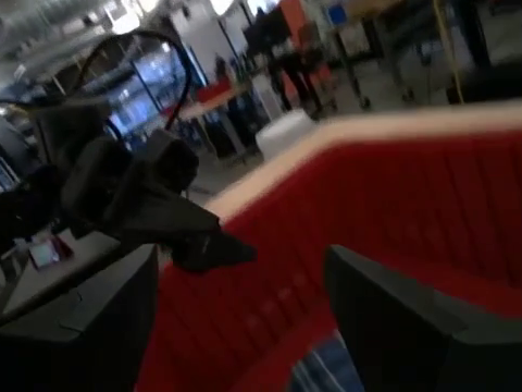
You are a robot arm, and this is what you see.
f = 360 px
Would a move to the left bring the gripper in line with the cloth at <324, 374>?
No
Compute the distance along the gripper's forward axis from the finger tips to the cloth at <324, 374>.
98 millimeters
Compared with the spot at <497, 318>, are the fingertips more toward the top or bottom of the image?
Top
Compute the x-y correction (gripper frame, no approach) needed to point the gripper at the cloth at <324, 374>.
Right: 70 millimeters / down: 150 millimeters
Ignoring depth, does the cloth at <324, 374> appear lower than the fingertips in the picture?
Yes
